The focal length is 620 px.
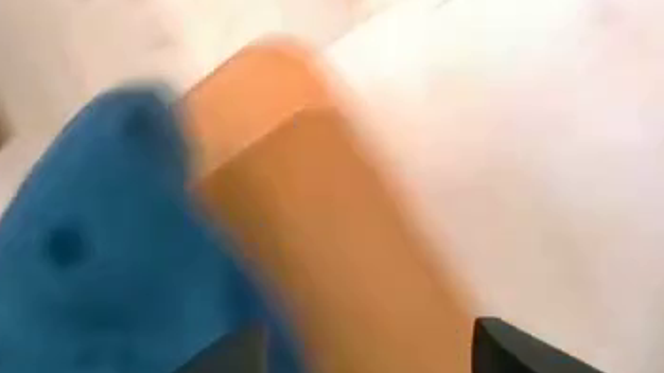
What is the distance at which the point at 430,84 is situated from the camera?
0.247 m

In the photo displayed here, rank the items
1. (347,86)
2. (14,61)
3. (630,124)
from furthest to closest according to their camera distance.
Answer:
(14,61) → (347,86) → (630,124)

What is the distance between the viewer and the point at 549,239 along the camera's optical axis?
0.779ft

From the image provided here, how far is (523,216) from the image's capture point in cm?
24.0

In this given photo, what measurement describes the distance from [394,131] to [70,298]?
14.4cm

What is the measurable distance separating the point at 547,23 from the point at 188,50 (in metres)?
0.149

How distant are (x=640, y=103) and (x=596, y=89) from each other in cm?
1.6

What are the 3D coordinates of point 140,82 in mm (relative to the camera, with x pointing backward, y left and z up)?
(-281, 88, 47)

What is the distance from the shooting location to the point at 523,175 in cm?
23.9

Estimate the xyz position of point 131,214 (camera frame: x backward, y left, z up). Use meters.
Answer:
(-0.155, 0.052, -0.007)

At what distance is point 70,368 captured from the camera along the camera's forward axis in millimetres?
155

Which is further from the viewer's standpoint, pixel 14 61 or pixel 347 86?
pixel 14 61

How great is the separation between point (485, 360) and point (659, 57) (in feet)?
0.573

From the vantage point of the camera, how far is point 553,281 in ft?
0.780

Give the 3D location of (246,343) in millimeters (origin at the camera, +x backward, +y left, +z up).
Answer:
(-90, 13, -24)

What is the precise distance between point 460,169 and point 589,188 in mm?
48

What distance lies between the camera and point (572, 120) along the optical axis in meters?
0.234

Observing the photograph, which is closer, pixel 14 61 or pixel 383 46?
pixel 383 46

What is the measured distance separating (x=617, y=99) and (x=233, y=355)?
0.194 metres

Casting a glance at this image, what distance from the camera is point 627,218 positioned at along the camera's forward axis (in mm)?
230

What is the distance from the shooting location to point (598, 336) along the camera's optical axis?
0.234 metres

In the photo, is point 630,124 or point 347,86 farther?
point 347,86

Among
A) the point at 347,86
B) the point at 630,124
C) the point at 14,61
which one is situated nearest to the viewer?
the point at 630,124
